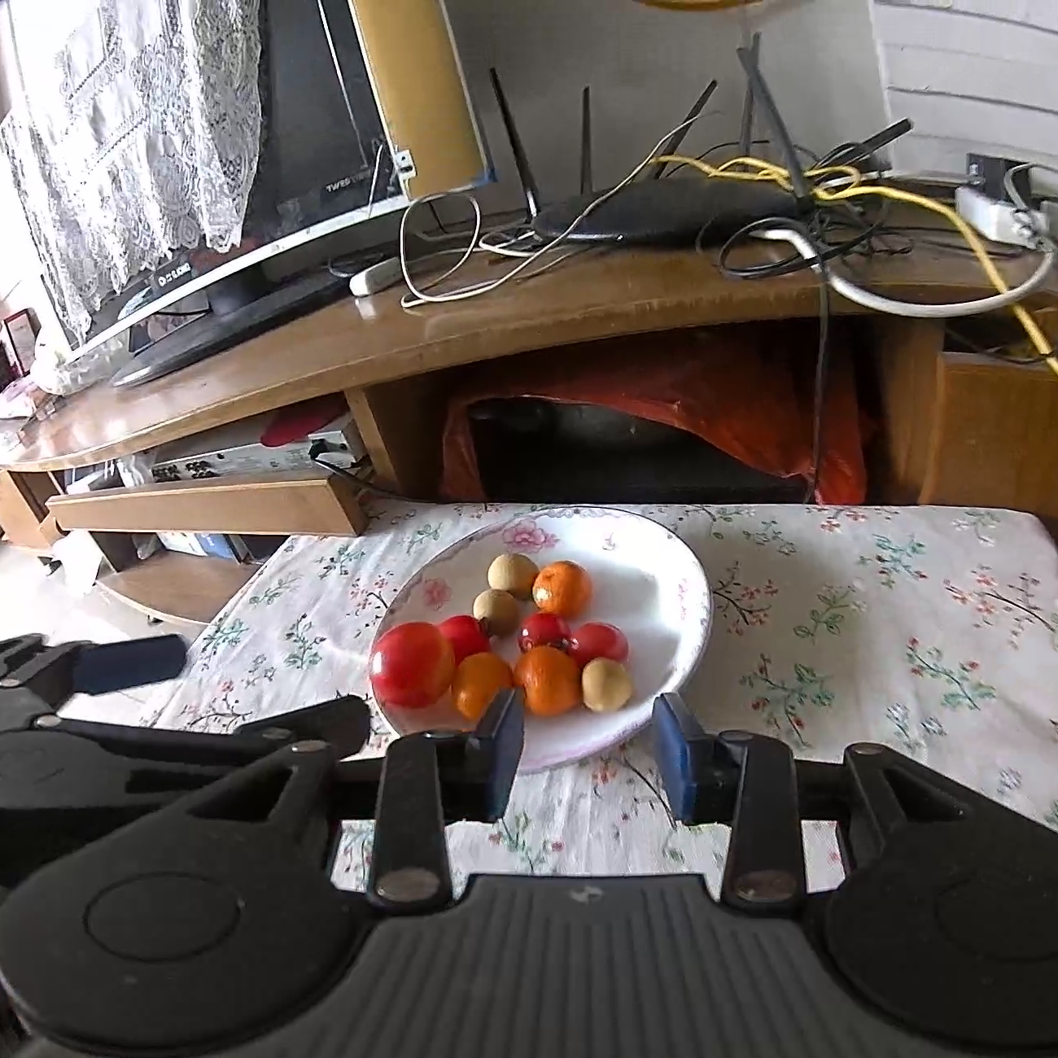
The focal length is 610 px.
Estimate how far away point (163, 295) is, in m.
0.625
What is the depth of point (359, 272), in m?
0.597
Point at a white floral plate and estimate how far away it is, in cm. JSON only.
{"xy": [650, 585], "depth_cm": 33.8}
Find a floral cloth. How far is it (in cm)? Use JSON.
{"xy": [939, 633], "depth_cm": 27.5}
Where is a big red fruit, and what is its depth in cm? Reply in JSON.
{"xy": [410, 666], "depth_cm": 28.1}
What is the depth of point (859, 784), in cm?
7.6
